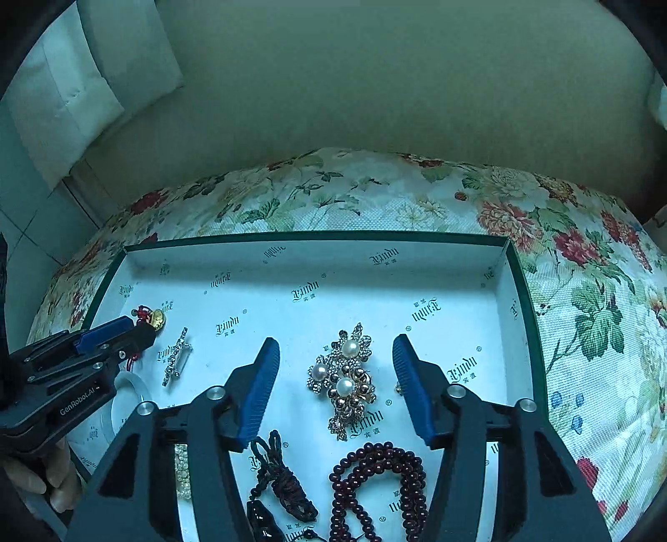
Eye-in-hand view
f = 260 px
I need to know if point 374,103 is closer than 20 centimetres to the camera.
no
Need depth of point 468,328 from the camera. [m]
0.133 metres
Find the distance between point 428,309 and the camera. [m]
0.144 metres
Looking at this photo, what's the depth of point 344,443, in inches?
4.3 inches
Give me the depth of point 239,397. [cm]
7.5 centimetres
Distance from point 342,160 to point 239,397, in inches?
10.1 inches
